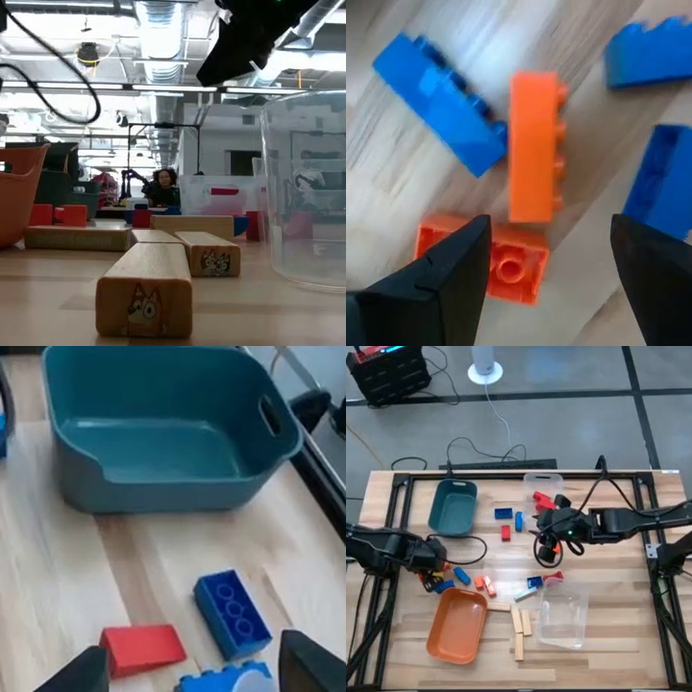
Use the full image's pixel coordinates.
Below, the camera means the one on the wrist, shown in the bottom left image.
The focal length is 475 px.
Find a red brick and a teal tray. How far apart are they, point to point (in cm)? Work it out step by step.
Red brick: pixel (144, 648), depth ≈ 32.9 cm
Teal tray: pixel (157, 429), depth ≈ 48.0 cm
Gap across the image ≈ 20.4 cm
Depth gap = 48.0 − 32.9 = 15.1 cm
Distance = √(gap across the image² + depth gap²) = √(20.4² + 15.1²) = 25.4 cm
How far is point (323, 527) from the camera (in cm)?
44.9
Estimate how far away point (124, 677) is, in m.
0.33
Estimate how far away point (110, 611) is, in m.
0.36
